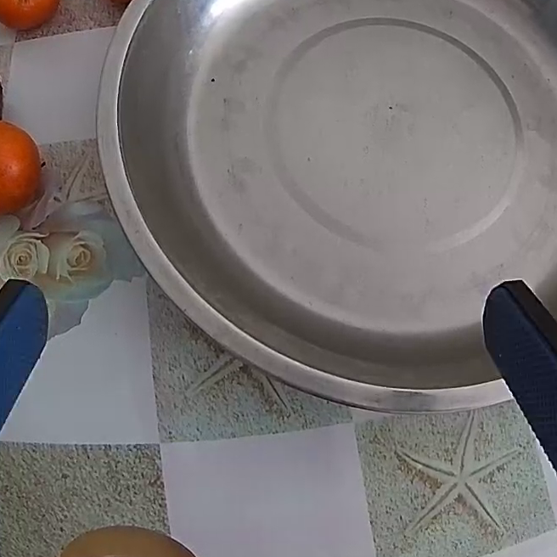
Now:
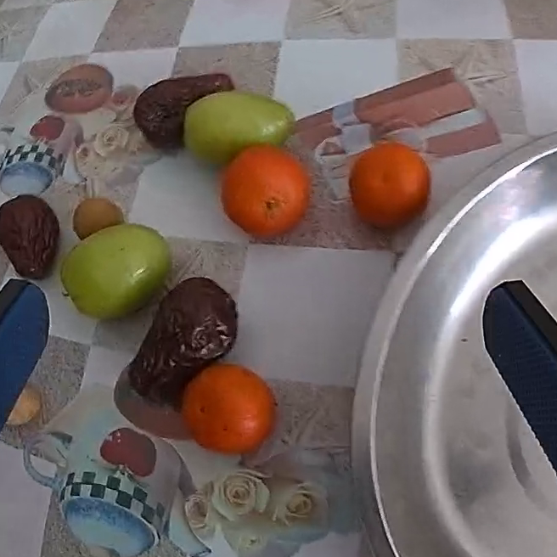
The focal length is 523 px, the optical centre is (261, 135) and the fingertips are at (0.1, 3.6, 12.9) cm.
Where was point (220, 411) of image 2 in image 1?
out of view
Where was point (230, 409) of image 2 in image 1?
out of view
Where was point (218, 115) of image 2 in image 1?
out of view
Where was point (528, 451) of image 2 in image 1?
[297, 174]
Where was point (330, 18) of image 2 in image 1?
out of view
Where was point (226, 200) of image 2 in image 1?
out of view
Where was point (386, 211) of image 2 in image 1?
out of view
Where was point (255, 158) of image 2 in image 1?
out of view
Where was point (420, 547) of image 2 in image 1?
[193, 260]
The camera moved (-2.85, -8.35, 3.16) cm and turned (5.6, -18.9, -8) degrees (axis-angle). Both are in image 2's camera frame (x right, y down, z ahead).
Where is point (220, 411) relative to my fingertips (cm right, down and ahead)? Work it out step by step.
Same point in image 1: out of view, so can't triangulate
Depth: about 17.0 cm
Right of the camera: about -1.5 cm
Down from the camera: about 10.0 cm
From the fingertips = (right, down, depth) - fingertips = (-1.5, 10.0, 17.0) - (0.1, 3.6, 12.9) = (-1.6, 6.4, 4.1) cm
Between the fingers? no
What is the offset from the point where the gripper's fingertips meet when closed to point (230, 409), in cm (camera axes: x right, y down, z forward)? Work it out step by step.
Same point in image 1: out of view, so can't triangulate
Depth: about 17.0 cm
Right of the camera: about -1.1 cm
Down from the camera: about 9.9 cm
From the fingertips = (right, down, depth) - fingertips = (-1.1, 9.9, 17.0) - (0.1, 3.6, 12.9) = (-1.2, 6.3, 4.1) cm
Between the fingers? no
